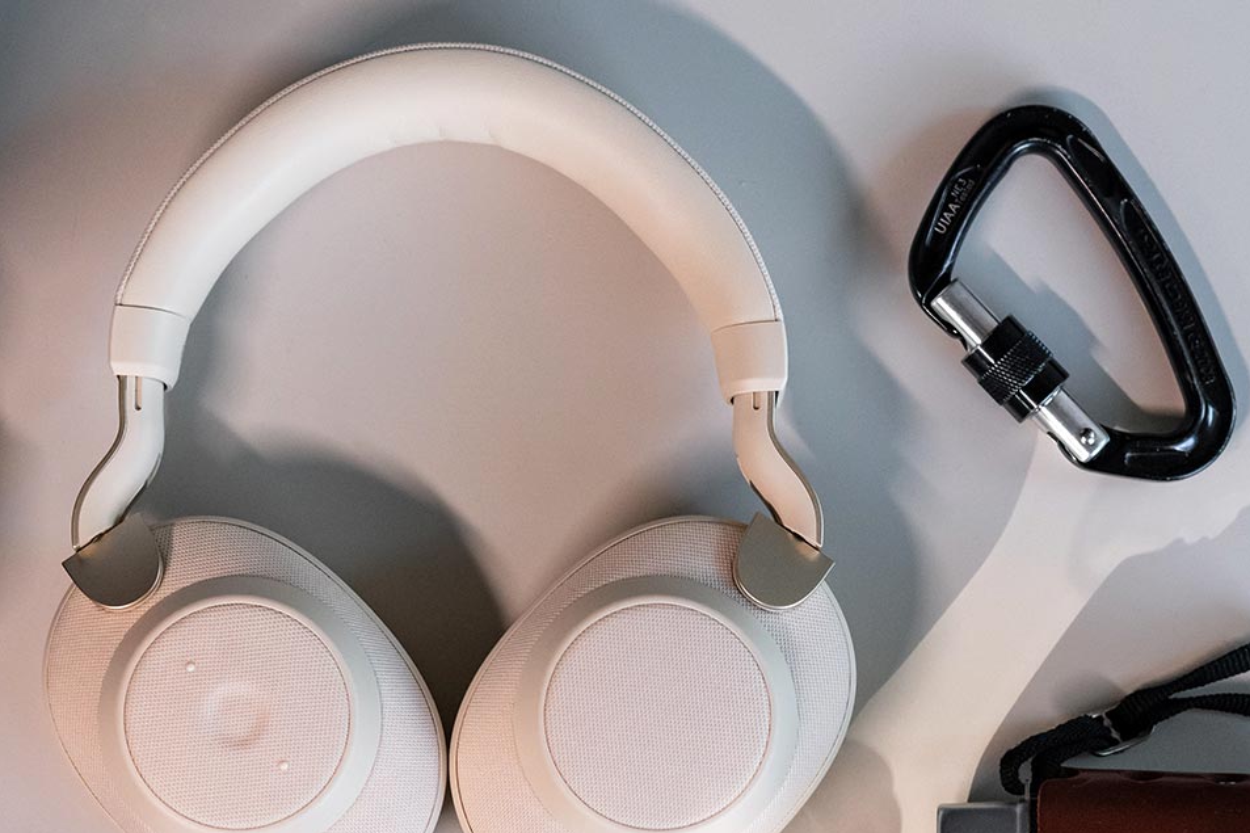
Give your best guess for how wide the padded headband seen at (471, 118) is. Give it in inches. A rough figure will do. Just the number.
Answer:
5
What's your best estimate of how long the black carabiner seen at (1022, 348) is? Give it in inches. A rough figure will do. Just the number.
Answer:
4
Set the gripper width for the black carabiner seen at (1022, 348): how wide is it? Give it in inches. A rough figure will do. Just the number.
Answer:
2
